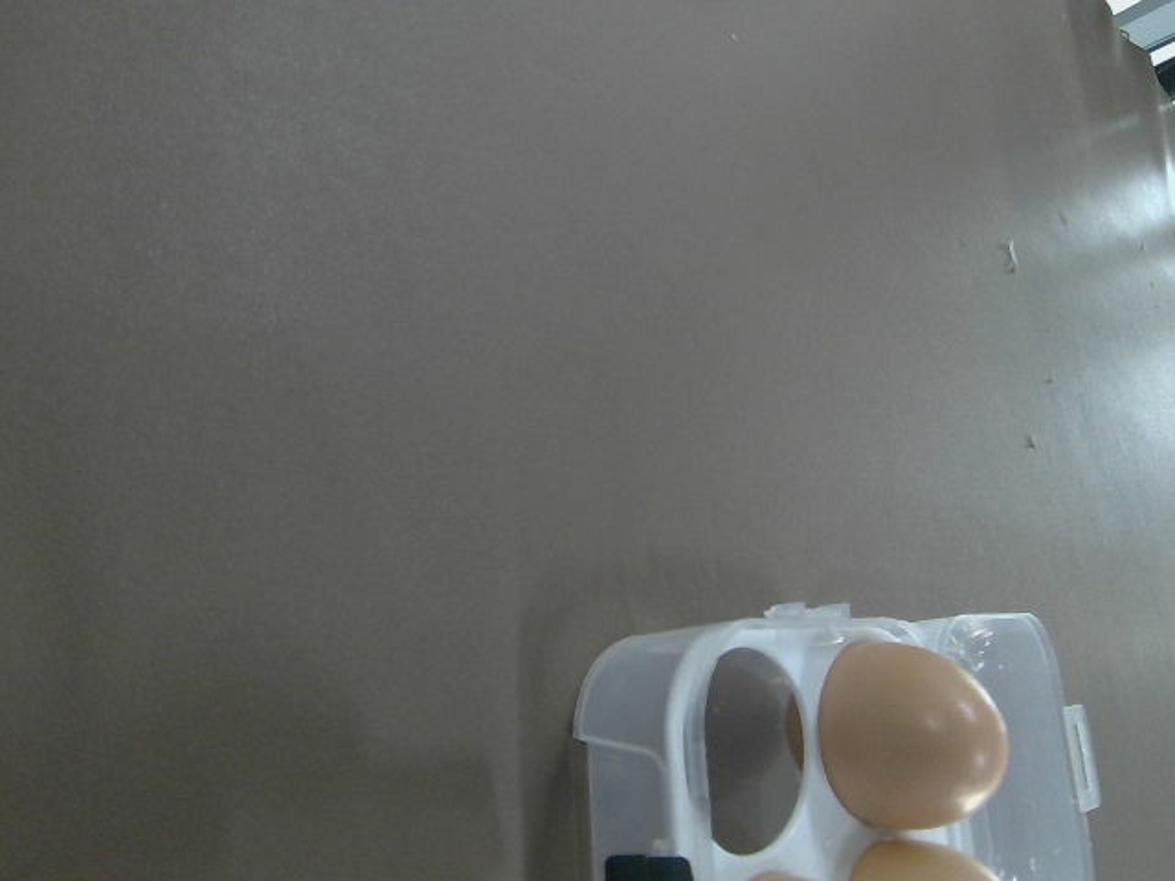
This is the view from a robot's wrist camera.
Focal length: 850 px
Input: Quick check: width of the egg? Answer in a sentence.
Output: To fit around the egg, the fingers should spread 0.040 m.
